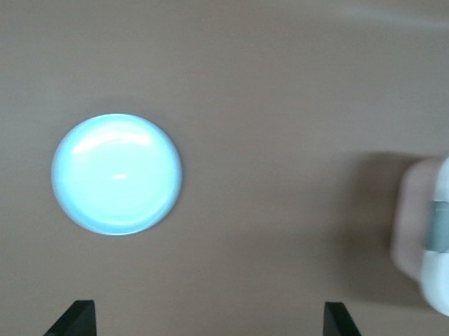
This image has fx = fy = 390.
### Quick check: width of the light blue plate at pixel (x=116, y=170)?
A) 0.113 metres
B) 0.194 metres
B)

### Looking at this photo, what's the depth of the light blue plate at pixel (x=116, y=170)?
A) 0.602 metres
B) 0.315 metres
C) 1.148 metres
A)

